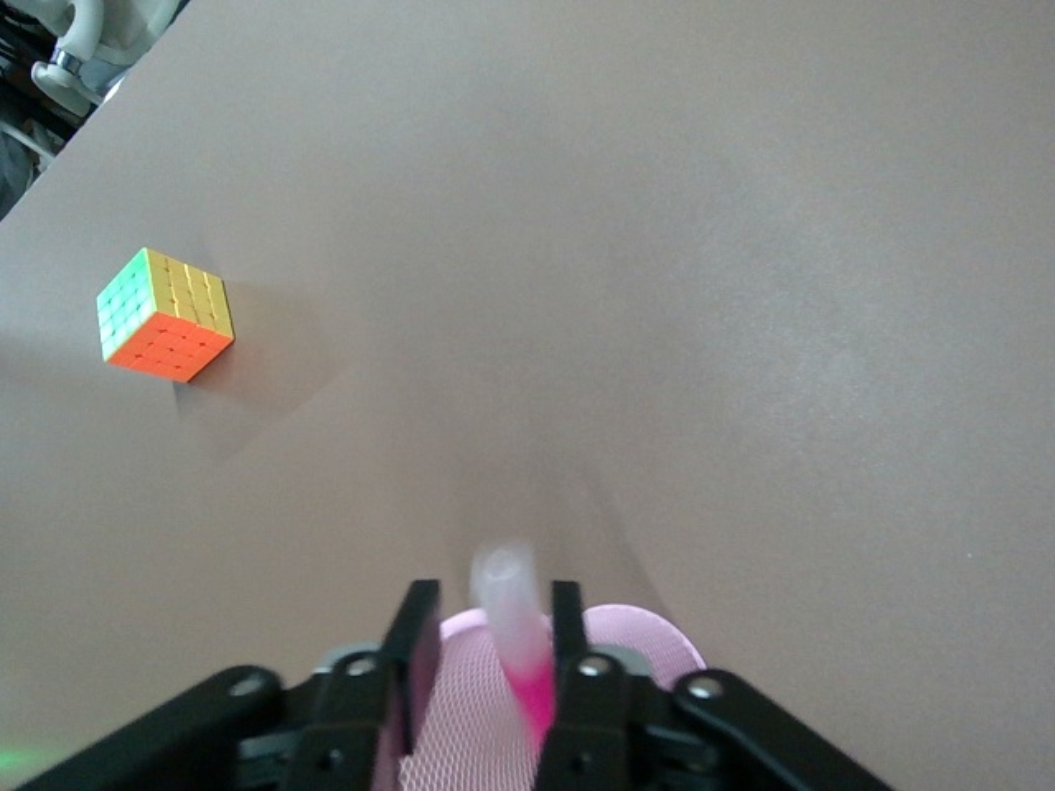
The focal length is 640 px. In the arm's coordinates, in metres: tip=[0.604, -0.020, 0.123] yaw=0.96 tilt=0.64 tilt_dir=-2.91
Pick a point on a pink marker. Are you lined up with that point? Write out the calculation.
Pink marker: pixel (515, 633)
Where the gripper would land if it went straight down: (544, 639)
Error right in the picture ≈ -0.006 m
Error up in the picture ≈ 0.002 m
Picture right, in the arm's axes = (cos(yaw), sin(yaw)) = (cos(0.96), sin(0.96)) = (0.574, 0.819)
Picture up, in the arm's axes = (-sin(yaw), cos(yaw)) = (-0.819, 0.574)
Move = error right × picture right + error up × picture up = -0.006 × (0.574, 0.819) + 0.002 × (-0.819, 0.574) = (-0.005, -0.004) m
Target = tip + move = (0.604, -0.020) + (-0.005, -0.004) = (0.599, -0.024) m
Length of the move = √((-0.005)² + (-0.004)²) = 0.006 m
Lined up (within 0.02 m)? 0.006 < 0.02, so yes
